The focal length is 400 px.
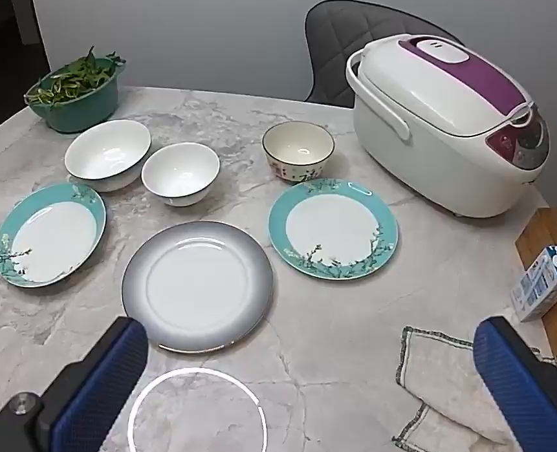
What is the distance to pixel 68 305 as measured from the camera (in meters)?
0.501

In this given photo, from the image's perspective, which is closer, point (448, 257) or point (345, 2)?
point (448, 257)

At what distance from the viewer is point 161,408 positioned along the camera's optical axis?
0.419 meters

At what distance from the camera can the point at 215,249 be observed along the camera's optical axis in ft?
1.864

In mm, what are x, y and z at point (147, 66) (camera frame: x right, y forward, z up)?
(-462, 1248, 543)

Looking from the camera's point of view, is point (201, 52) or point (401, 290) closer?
point (401, 290)

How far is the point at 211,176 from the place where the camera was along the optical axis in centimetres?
64.2

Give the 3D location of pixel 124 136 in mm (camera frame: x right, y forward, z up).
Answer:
(-301, 717, 169)

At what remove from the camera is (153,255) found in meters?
0.556

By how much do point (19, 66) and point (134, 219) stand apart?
11.342 ft

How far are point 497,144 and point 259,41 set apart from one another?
0.843 metres

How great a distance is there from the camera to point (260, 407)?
1.390ft

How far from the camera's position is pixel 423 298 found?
51.3cm

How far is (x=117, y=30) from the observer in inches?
45.51

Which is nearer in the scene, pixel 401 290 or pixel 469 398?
pixel 469 398

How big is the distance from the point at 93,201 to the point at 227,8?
75.0 centimetres

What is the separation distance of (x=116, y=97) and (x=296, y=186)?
469 millimetres

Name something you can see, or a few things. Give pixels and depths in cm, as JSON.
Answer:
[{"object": "rice cooker", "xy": [444, 127], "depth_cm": 49.1}, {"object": "crumpled cloth", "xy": [457, 418], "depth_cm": 38.3}, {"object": "marble table", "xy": [321, 405], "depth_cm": 42.4}, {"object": "grey-rimmed plate", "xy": [198, 286], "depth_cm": 52.4}]
